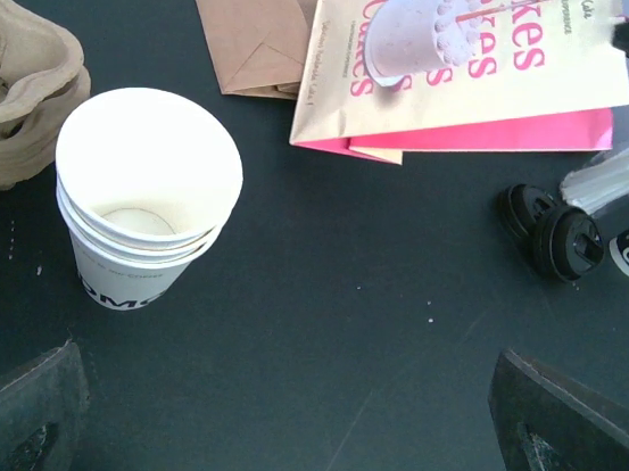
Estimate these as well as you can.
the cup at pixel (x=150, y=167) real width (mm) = 86
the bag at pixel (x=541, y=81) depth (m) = 0.341
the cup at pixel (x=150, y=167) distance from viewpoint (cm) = 27.4
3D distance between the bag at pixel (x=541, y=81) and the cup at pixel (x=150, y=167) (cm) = 29.7
